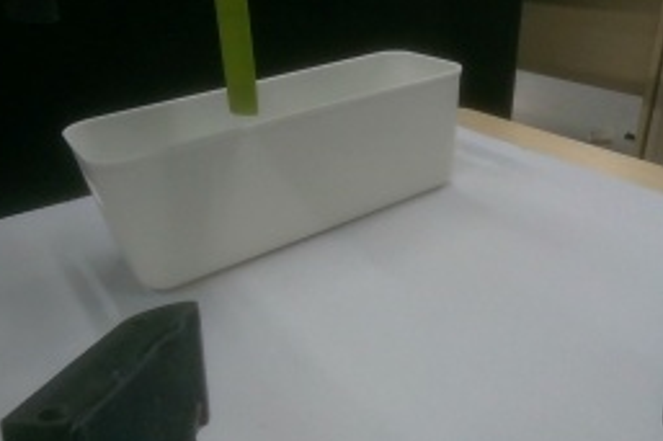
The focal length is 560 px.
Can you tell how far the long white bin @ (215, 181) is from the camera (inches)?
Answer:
Around 13.5 inches.
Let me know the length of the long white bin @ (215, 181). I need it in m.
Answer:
Around 0.257 meters.
